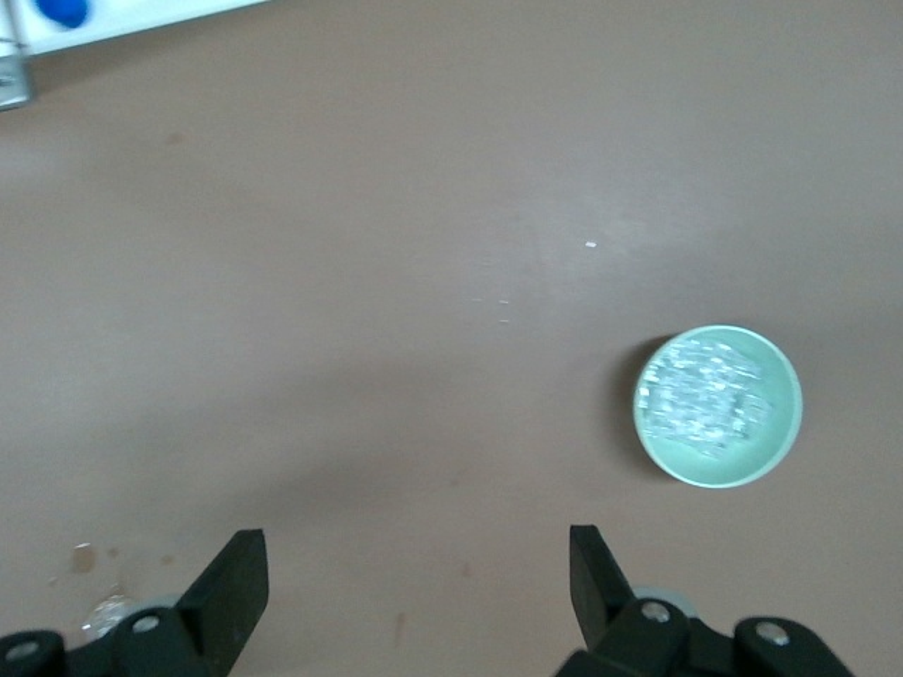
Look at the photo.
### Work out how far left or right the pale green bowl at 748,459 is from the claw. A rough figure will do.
From here, 26 centimetres right.

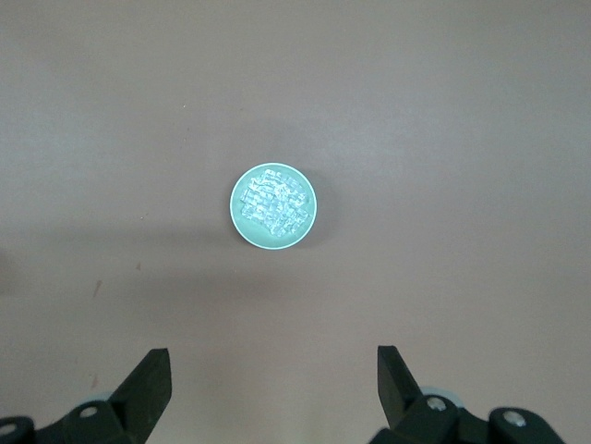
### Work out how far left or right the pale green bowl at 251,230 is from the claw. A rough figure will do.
From here, 6 centimetres left.

